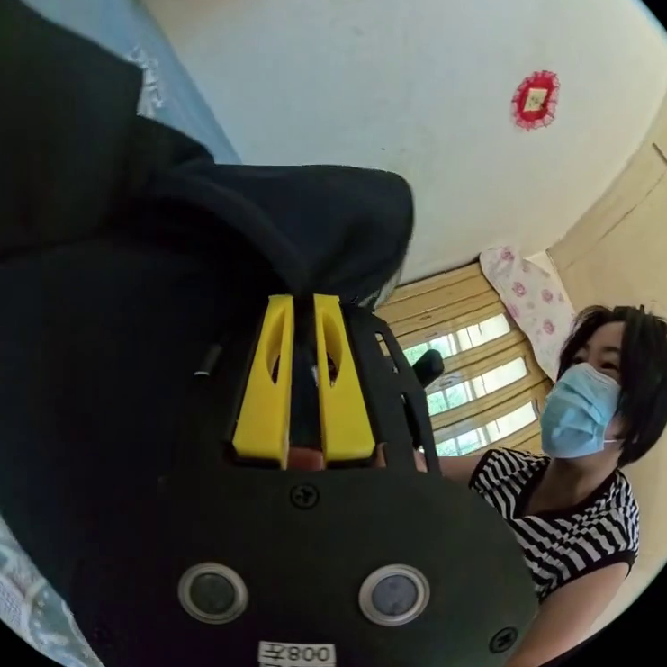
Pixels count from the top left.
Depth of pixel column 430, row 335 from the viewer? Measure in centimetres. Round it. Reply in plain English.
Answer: In camera coordinates, pixel column 430, row 335 has a depth of 228 centimetres.
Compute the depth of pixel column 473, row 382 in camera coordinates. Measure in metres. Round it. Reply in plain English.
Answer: The estimated depth of pixel column 473, row 382 from the camera is 2.17 metres.
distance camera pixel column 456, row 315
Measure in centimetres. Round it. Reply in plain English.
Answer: Relative to the camera, pixel column 456, row 315 sits at a depth of 225 centimetres.
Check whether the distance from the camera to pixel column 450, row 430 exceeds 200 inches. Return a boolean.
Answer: False
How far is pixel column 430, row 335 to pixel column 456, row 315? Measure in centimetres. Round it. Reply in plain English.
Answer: From pixel column 430, row 335 to pixel column 456, row 315 it is 32 centimetres.
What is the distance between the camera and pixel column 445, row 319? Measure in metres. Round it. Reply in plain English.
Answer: From the lens, pixel column 445, row 319 is about 2.27 metres away.
